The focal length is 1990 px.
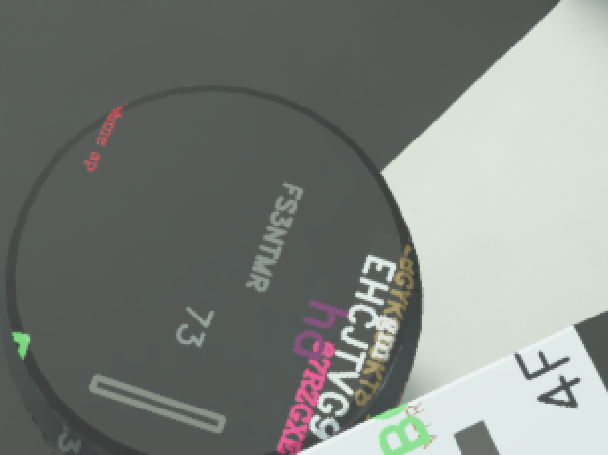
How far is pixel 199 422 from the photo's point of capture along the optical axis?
36.3cm

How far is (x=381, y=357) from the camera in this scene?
36.7cm

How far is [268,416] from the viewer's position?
36.3cm

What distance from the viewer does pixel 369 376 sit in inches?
14.40

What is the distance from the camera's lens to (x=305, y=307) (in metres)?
0.369

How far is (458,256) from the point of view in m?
0.499

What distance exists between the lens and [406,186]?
504 millimetres
